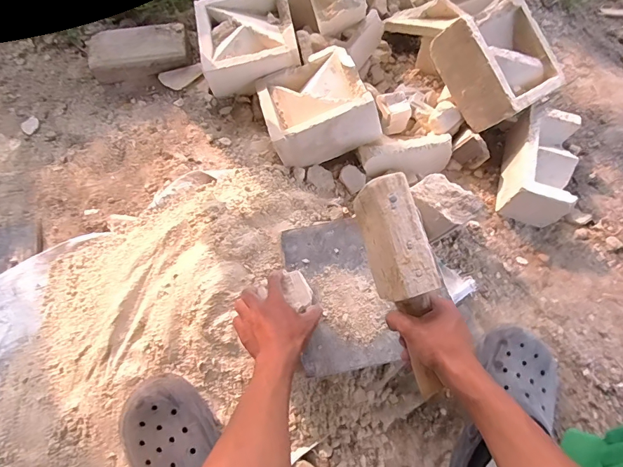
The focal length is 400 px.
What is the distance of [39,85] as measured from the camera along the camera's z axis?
889 millimetres

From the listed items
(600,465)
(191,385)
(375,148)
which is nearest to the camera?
(600,465)

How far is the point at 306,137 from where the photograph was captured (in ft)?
2.367

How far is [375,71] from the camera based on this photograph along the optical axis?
0.909 metres

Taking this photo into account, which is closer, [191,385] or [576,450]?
[576,450]

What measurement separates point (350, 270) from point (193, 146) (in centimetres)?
42.2

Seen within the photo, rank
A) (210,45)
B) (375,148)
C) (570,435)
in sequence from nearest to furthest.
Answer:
(570,435), (375,148), (210,45)

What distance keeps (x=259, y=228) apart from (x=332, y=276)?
15.3 centimetres

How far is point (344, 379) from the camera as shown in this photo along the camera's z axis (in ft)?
1.995

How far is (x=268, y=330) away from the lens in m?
0.510

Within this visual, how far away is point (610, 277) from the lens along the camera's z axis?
713mm

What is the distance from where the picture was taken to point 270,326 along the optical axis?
515 millimetres

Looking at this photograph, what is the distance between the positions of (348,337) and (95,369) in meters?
0.379

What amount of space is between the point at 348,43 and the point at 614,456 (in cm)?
79.3

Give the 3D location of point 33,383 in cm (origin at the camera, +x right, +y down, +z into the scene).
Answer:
(-42.4, 22.8, 60.6)

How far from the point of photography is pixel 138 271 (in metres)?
0.644

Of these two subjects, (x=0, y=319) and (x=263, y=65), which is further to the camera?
(x=263, y=65)

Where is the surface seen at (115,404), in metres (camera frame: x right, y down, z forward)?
(-0.279, 0.244, 0.567)

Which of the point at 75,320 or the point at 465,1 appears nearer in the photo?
the point at 75,320

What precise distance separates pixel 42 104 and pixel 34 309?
0.470 meters

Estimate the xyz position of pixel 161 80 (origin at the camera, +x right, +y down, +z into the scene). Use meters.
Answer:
(-0.329, -0.335, 0.869)

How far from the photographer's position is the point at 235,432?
0.332 metres

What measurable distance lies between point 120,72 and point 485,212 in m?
0.823
